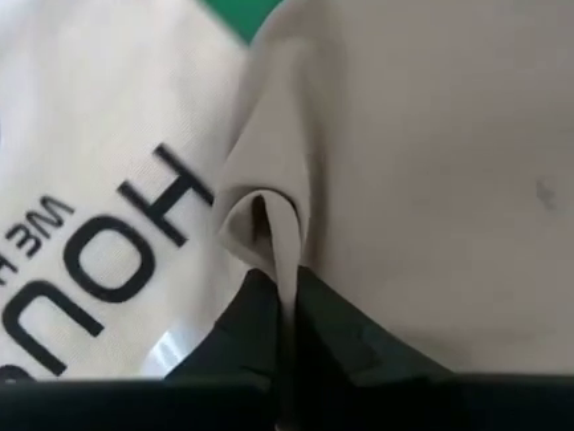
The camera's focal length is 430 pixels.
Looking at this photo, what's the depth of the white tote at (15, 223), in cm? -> Around 14.2 cm.
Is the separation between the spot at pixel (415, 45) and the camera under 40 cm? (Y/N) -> Y.
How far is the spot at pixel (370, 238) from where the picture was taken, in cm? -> Around 15.7 cm.
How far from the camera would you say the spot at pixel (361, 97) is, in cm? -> Around 15.6 cm.
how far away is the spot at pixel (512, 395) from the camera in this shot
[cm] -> Around 3.5 cm.
